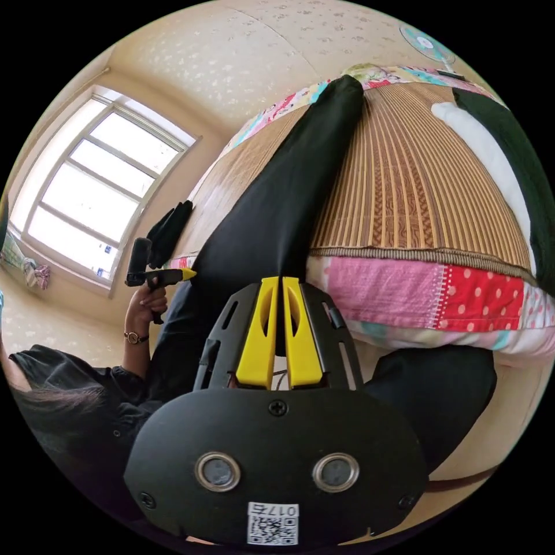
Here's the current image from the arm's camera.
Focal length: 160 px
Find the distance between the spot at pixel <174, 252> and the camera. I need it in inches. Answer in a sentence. The z-distance from the camera to the spot at pixel <174, 252> is 25.0 inches.
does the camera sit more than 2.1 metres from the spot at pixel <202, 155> no
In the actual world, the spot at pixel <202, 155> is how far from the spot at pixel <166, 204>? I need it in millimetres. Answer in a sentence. In the real scene, the spot at pixel <202, 155> and the spot at pixel <166, 204> are separated by 679 millimetres, point to point.
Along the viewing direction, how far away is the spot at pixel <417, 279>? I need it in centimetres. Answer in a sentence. From where the picture was taken, the spot at pixel <417, 279> is about 10.9 centimetres away.
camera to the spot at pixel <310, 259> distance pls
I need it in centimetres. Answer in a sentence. The distance from the camera to the spot at pixel <310, 259> is 18.7 centimetres.
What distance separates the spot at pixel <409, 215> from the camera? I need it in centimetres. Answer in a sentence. The spot at pixel <409, 215> lies at roughly 12.0 centimetres from the camera.
